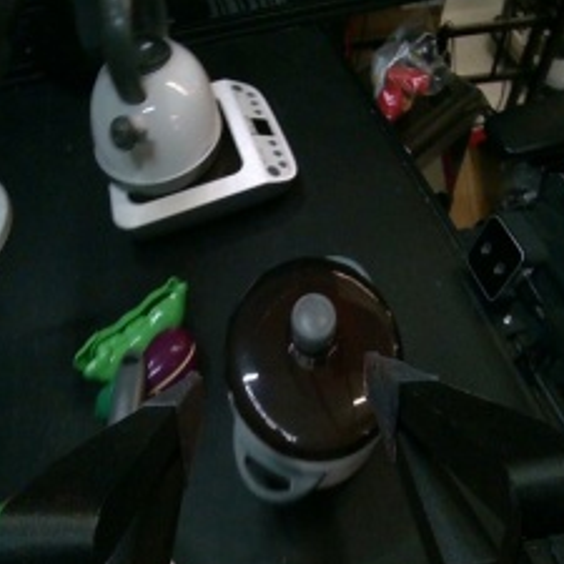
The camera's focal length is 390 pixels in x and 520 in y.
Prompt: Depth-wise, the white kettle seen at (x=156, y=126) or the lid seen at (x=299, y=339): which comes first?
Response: the lid

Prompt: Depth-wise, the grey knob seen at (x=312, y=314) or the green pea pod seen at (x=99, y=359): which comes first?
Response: the grey knob

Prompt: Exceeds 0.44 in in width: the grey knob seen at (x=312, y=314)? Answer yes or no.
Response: yes

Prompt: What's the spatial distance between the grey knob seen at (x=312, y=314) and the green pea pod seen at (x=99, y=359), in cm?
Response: about 17.2 cm

